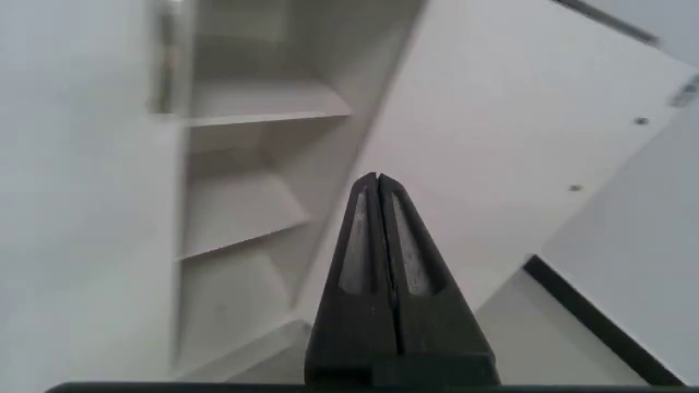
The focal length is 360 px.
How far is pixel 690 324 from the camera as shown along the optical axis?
826mm
